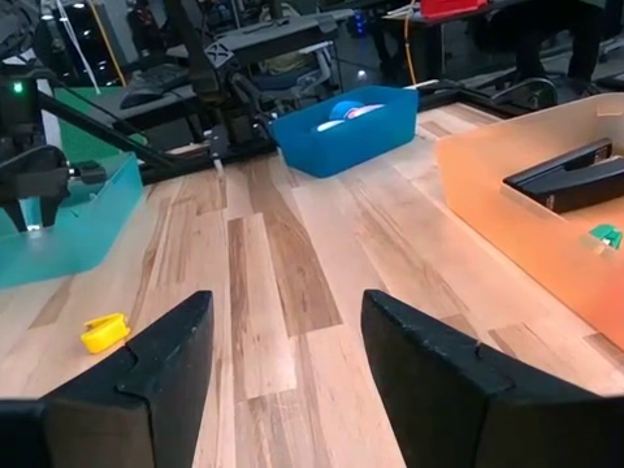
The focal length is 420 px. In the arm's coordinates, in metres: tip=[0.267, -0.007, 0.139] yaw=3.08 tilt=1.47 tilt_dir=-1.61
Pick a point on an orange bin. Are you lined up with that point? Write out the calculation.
Orange bin: at (605, 286)
Going straight down, the gripper lands: below the picture
Offset right in the picture ≈ 0.168 m
Offset up in the picture ≈ 0.111 m
Picture right, in the arm's axes = (cos(yaw), sin(yaw)) = (cos(3.08), sin(3.08)) = (-0.998, 0.062)
Picture up, in the arm's axes = (-sin(yaw), cos(yaw)) = (-0.062, -0.998)
Move = offset right × picture right + offset up × picture up = 0.168 × (-0.998, 0.062) + 0.111 × (-0.062, -0.998) = (-0.175, -0.100) m
Target = tip + move = (0.267, -0.007) + (-0.175, -0.100) = (0.092, -0.107) m
Length of the move = √((-0.175)² + (-0.100)²) = 0.202 m
Lined up (within 0.02 m)? 0.202 ≥ 0.02, so no
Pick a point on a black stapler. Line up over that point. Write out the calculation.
Black stapler: at (585, 177)
Going straight down, the gripper lands: below the picture
Offset right in the picture ≈ 0.257 m
Offset up in the picture ≈ 0.257 m
Picture right, in the arm's axes = (cos(yaw), sin(yaw)) = (cos(3.08), sin(3.08)) = (-0.998, 0.062)
Picture up, in the arm's axes = (-sin(yaw), cos(yaw)) = (-0.062, -0.998)
Move = offset right × picture right + offset up × picture up = 0.257 × (-0.998, 0.062) + 0.257 × (-0.062, -0.998) = (-0.272, -0.241) m
Target = tip + move = (0.267, -0.007) + (-0.272, -0.241) = (-0.005, -0.248) m
Length of the move = √((-0.272)² + (-0.241)²) = 0.363 m
Lined up before the move (within 0.02 m)? 0.363 ≥ 0.02, so no
